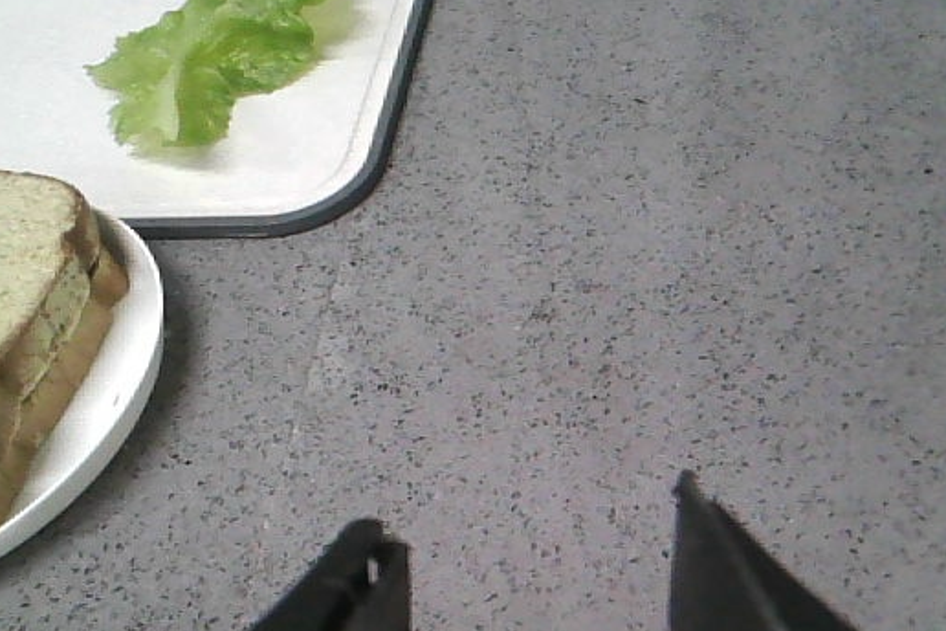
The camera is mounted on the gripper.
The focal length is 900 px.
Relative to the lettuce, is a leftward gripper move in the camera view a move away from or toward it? toward
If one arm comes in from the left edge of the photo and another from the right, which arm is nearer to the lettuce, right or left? left
